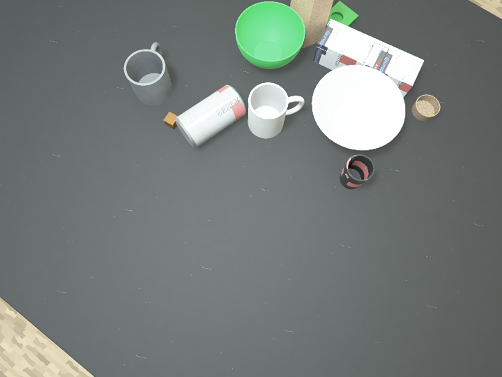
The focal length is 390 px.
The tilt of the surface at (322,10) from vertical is 0°.
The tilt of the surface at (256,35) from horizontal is 45°.
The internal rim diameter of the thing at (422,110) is 0.05 m.
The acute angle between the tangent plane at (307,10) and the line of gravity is 1°.
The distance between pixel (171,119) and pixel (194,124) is 0.07 m.
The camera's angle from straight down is 15°.
